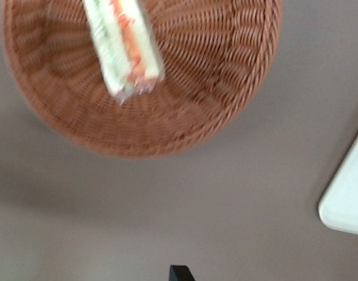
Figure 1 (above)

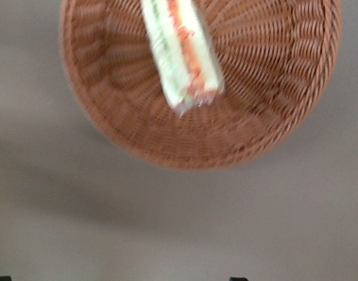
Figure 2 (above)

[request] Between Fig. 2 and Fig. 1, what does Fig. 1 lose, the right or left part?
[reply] left
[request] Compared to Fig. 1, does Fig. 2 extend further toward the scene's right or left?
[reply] left
